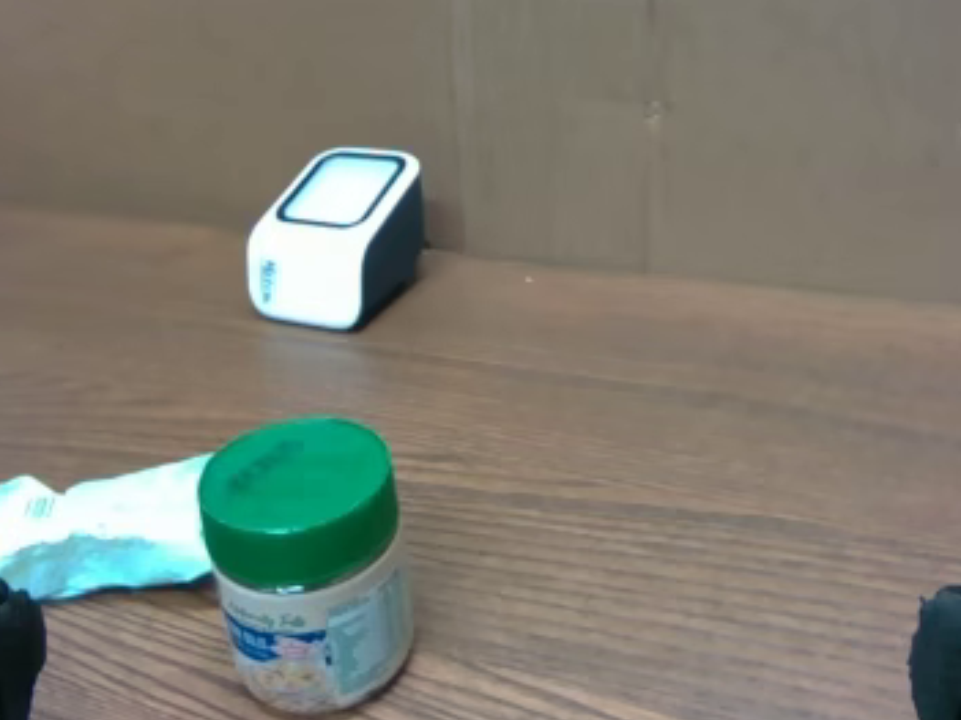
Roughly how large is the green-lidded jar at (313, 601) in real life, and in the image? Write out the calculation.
Real size ≈ 10.0 cm
Edges: (286, 423), (330, 710)
Apparent size = sqrt((330 - 286)^2 + (710 - 423)^2) = 290 px
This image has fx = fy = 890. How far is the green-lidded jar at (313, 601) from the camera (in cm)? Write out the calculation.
Distance from the camera = focal length * real size / apparent size = 890 * 10.0 / 290 = 30.7 cm
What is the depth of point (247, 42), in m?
0.719
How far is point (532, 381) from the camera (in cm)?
51.6
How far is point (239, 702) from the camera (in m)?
0.318
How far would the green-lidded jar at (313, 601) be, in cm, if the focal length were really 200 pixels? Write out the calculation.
Distance from the camera = focal length * real size / apparent size = 200 * 10.0 / 290 = 6.9 cm
